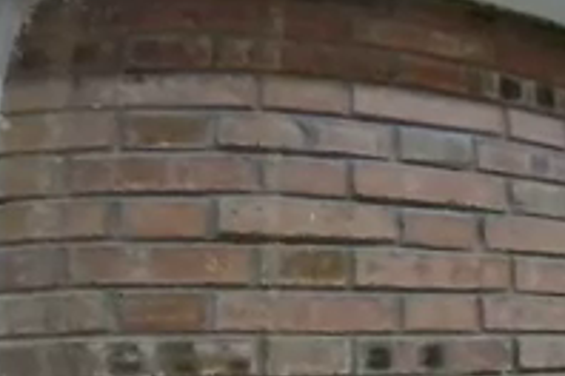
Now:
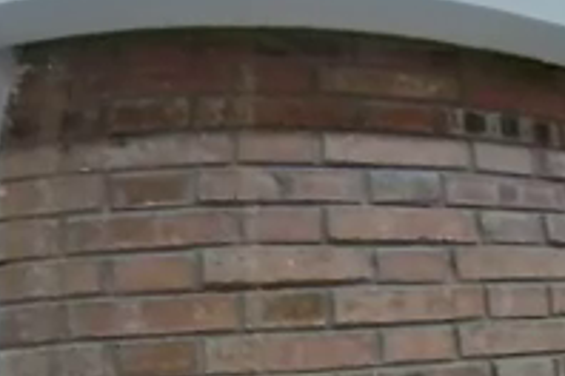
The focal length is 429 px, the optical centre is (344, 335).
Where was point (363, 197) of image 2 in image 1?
[392, 155]
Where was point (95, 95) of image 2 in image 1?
[113, 29]
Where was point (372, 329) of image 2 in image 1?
[393, 293]
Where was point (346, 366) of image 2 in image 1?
[364, 330]
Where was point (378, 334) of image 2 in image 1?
[399, 300]
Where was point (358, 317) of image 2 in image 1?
[379, 280]
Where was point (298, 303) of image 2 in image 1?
[317, 260]
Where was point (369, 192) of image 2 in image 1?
[398, 149]
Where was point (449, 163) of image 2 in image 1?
[482, 128]
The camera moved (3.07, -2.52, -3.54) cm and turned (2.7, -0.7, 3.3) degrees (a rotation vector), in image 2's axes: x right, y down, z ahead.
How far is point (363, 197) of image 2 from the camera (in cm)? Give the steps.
Match in image 1: (392, 155)
Lens distortion: too large to triangulate
Estimated depth ≈ 61.0 cm
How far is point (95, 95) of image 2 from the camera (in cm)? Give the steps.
Match in image 1: (113, 29)
Lens distortion: too large to triangulate
Estimated depth ≈ 53.2 cm
